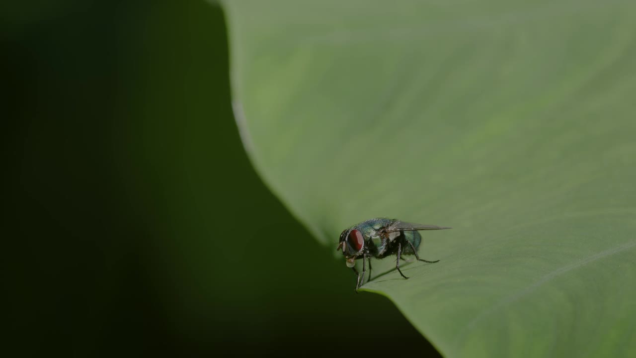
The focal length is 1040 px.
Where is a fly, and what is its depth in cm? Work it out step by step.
Pixel: (381, 242)
Edges: (337, 249), (450, 228)
Apparent span = sqrt((450 - 337)**2 + (249 - 228)**2) = 115 px
Physical span ~ 1.1 cm
Depth = focal length * physical span / apparent span = 1040 * 1.1 / 115 = 9.9 cm
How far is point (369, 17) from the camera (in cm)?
9.5
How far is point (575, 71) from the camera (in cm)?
8.8
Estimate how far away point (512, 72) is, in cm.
9.0
